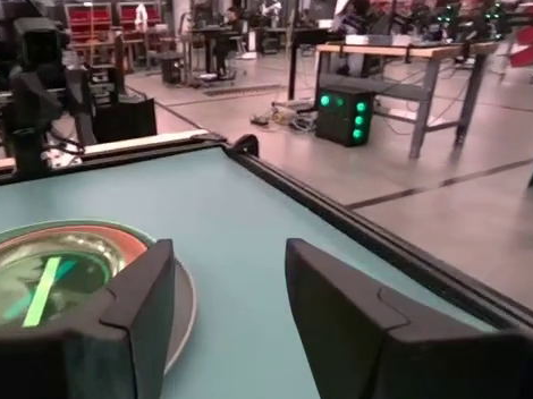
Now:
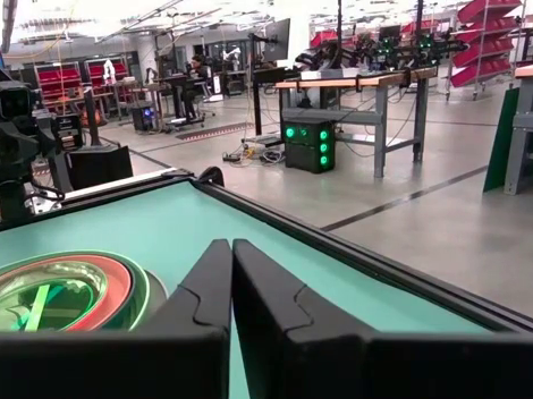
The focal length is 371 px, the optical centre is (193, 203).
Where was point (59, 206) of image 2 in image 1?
[79, 162]
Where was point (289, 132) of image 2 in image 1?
[324, 99]
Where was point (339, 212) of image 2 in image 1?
[367, 191]
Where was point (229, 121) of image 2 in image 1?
[261, 82]
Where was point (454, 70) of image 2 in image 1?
[515, 48]
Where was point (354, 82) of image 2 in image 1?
[404, 51]
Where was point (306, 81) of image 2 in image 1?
[351, 45]
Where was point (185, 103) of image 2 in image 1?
[217, 58]
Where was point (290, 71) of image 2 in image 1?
[334, 34]
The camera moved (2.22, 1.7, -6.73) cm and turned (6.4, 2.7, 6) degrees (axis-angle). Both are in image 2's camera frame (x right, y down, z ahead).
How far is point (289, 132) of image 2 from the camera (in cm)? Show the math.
Same point in image 1: (324, 99)
Lens distortion: small
Corrected for the turn = (324, 99) rotated by (-6.4, -2.7, -6) degrees = (293, 132)
Parallax in x = 293 - 289 = 4 px, too small to triangulate
Depth ~ 373.8 cm
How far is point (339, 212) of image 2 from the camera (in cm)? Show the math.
Same point in image 1: (367, 191)
Lens distortion: small
Corrected for the turn = (367, 191) rotated by (-6.4, -2.7, -6) degrees = (346, 215)
Parallax in x = 346 - 339 = 7 px, too small to triangulate
Depth ~ 270.8 cm
